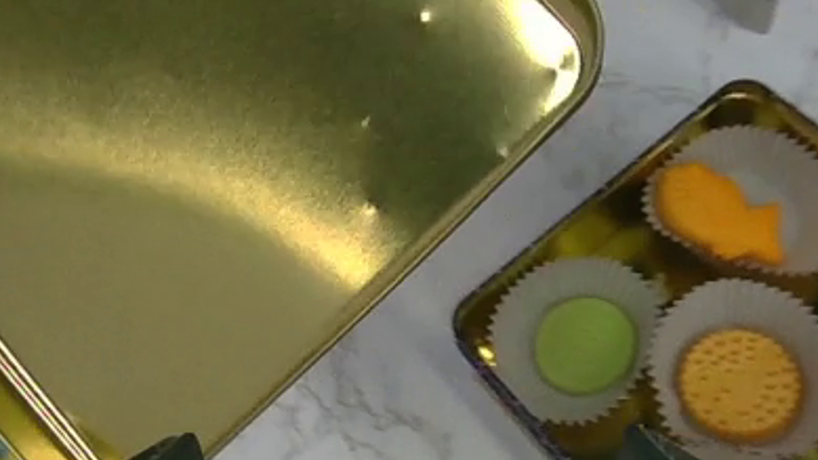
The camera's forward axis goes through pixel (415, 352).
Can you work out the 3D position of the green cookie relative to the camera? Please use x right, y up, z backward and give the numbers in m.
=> (0.076, 0.007, -0.365)
